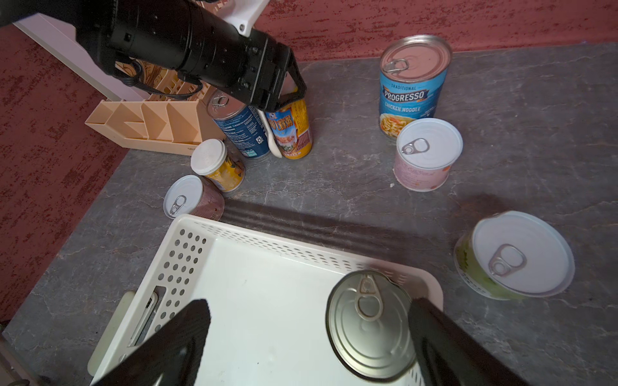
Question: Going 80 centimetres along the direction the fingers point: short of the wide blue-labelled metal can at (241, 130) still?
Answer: No

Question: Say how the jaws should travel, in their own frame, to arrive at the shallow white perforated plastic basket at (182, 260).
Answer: Left by 18.4 centimetres; down by 14.5 centimetres; forward by 18.0 centimetres

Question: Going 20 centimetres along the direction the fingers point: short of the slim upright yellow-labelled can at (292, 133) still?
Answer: Yes

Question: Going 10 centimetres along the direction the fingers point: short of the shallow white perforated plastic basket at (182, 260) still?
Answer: Yes

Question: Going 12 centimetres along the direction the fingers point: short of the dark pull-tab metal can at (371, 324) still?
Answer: No

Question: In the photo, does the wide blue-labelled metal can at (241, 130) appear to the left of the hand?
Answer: Yes

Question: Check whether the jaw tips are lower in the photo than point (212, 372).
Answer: No

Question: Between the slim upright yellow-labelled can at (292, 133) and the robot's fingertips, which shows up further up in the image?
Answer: The slim upright yellow-labelled can at (292, 133)

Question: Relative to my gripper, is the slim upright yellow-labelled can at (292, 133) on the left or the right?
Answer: Left

